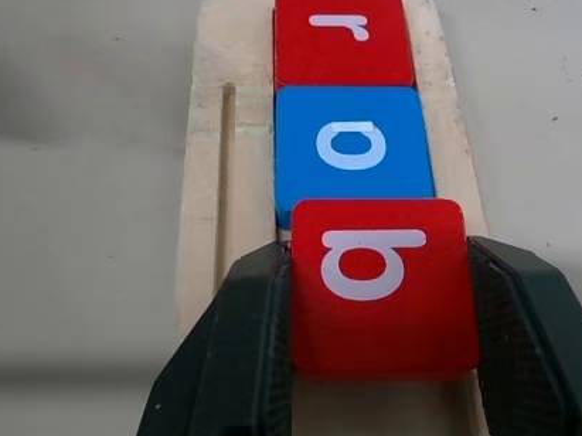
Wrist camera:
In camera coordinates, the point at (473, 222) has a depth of 0.111 meters.
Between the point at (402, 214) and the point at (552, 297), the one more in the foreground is the point at (552, 297).
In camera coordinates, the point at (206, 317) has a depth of 0.076 meters.
